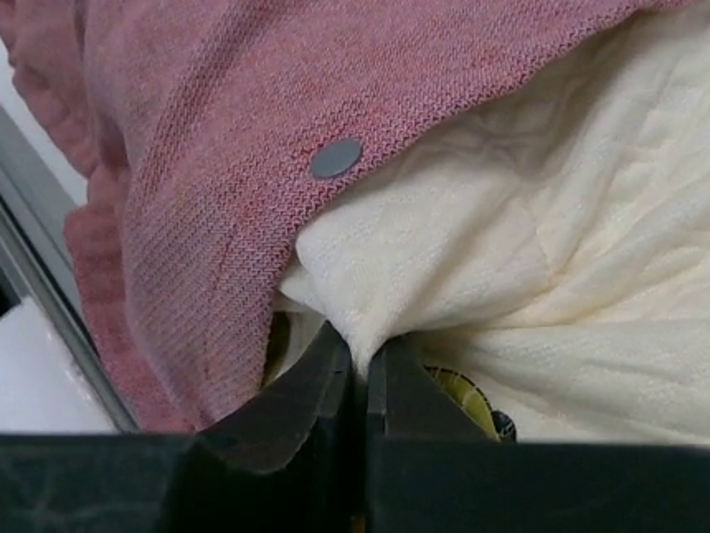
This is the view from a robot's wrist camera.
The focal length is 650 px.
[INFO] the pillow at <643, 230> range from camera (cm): 13.5
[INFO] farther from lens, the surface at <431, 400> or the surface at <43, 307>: surface at <43, 307>
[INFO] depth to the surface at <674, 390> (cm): 11.7
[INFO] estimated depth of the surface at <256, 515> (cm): 4.8
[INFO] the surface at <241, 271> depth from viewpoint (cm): 14.1
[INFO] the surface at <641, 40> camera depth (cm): 15.6
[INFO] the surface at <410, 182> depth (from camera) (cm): 13.7
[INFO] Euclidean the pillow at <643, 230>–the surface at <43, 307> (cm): 32.1
